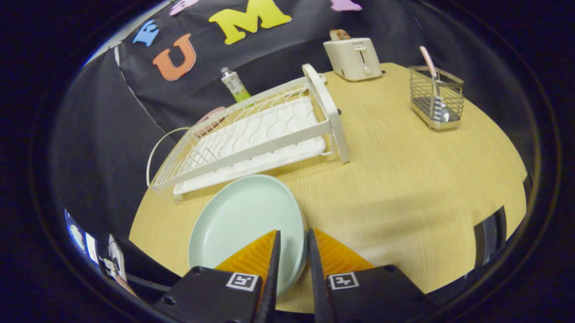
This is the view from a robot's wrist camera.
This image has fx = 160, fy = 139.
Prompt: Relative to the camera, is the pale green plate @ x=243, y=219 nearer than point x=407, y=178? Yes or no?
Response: no

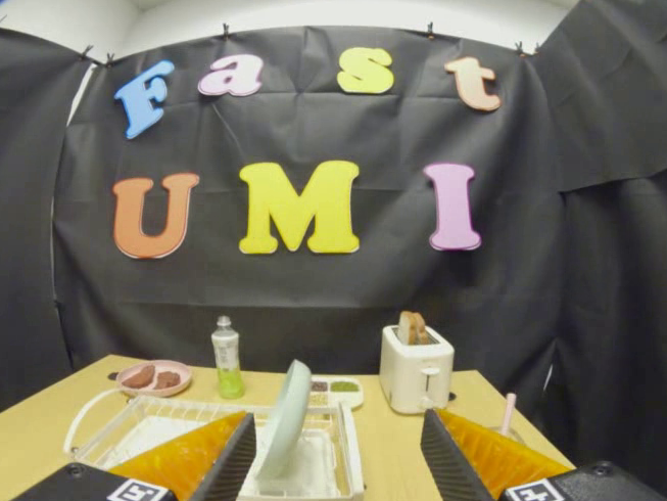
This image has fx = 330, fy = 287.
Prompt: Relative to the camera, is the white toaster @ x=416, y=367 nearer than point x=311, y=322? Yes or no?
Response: yes

